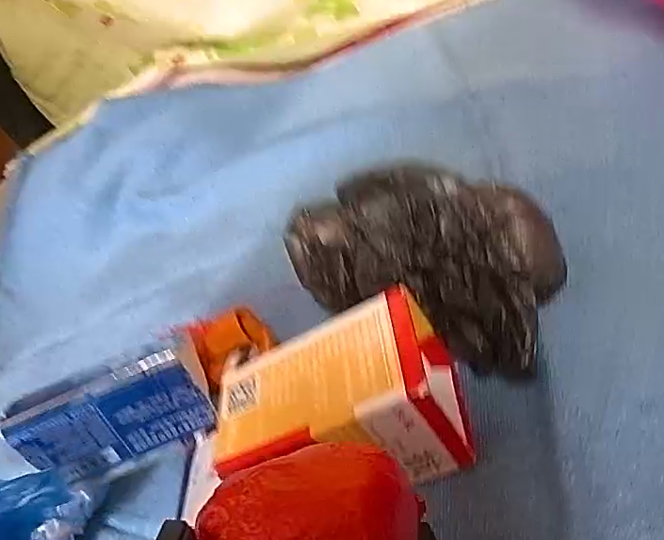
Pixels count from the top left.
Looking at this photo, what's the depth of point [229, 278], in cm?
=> 36.6 centimetres
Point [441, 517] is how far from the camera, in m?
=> 0.183 metres
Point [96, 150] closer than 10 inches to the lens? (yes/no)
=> no
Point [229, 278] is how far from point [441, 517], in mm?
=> 224 millimetres
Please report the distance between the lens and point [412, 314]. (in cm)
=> 19.2 centimetres
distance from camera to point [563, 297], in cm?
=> 22.1 centimetres
